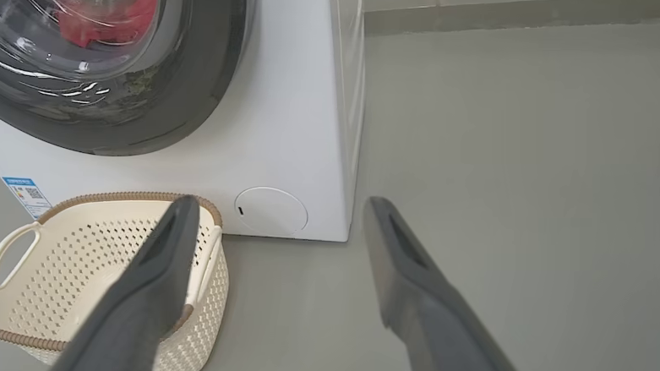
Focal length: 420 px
What distance separates the surface at (587, 157) from the camera?
=> 70.7 centimetres.
Determine the additional camera distance of the surface at (613, 46) over the surface at (91, 9).
=> 49.0 centimetres.
Verify: the surface at (235, 361) has smaller depth from the camera than the surface at (375, 154).
=> Yes.
Depth-wise, the surface at (513, 240) or the surface at (166, 141): which comes first?
=> The surface at (166, 141).
